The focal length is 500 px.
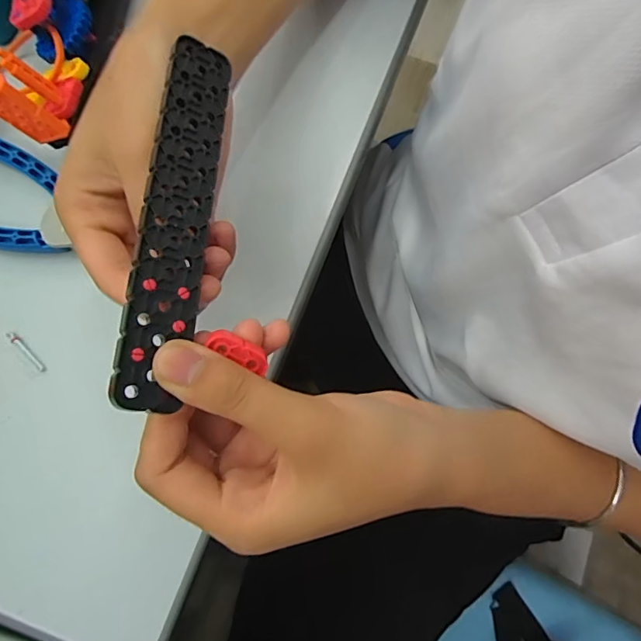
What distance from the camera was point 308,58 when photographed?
317 millimetres

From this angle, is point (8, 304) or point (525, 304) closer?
point (525, 304)

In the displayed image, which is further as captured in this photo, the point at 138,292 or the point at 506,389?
the point at 506,389

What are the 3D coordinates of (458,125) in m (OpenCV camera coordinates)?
(0.068, -0.097, 0.245)

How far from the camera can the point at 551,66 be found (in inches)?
7.08

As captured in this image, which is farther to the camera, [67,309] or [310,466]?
[67,309]

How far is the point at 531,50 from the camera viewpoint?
0.19m

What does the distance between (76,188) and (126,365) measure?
0.09m

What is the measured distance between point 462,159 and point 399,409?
129 mm

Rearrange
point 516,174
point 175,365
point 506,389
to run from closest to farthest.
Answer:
1. point 175,365
2. point 516,174
3. point 506,389

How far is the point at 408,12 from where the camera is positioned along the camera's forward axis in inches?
12.84

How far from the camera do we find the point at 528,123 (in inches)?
7.62

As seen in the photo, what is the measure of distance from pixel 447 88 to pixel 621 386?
0.580 feet

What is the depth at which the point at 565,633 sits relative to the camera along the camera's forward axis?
1.736ft

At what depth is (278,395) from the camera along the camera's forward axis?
0.18 m

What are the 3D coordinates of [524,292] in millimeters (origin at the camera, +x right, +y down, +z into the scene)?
(99, -13, 241)

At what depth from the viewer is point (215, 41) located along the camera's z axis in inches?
9.19

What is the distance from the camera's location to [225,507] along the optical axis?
18.3 cm

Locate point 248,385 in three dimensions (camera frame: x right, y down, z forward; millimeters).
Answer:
(-25, 23, 175)

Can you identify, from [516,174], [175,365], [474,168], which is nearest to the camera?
[175,365]

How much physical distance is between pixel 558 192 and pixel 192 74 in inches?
6.11

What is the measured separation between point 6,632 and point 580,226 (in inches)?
13.36
